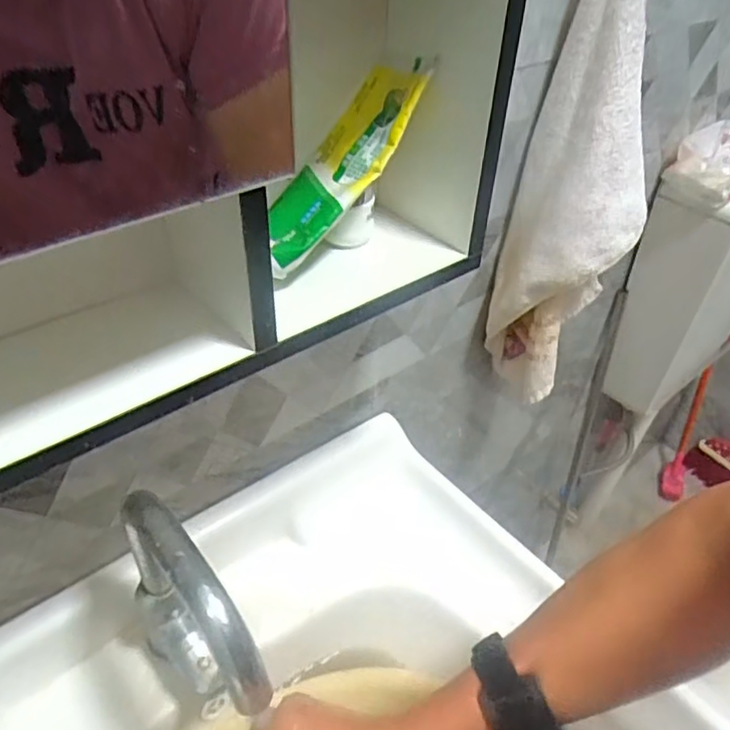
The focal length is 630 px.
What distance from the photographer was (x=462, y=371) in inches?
31.49

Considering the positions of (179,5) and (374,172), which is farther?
(179,5)

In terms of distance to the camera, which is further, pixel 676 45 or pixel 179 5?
pixel 676 45

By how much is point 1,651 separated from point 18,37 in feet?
1.629

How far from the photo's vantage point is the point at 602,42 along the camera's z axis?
21.64 inches

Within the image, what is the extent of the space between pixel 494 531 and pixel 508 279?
0.876ft

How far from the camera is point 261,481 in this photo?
630 millimetres

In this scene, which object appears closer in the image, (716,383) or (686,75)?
(686,75)

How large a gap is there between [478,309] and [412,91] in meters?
0.357

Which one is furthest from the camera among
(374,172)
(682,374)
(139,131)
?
(682,374)

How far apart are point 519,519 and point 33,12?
1.139 m

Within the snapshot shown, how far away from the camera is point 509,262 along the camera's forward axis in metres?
0.684

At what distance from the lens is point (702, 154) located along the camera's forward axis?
0.831 m

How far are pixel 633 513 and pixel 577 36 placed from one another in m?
1.430

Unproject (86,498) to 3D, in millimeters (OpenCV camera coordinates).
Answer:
(-224, 107, 503)

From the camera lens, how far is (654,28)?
651 millimetres

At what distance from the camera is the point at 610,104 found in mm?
566

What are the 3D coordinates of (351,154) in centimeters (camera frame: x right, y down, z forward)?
(-0.9, -14.5, 43.3)

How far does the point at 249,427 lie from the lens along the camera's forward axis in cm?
58.6

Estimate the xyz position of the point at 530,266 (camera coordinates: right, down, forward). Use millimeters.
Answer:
(169, -100, 643)

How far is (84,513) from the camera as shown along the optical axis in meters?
0.508

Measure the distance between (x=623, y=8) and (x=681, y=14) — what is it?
224 mm

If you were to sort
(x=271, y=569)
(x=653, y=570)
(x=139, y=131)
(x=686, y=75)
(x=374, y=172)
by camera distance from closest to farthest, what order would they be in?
1. (x=653, y=570)
2. (x=374, y=172)
3. (x=139, y=131)
4. (x=271, y=569)
5. (x=686, y=75)
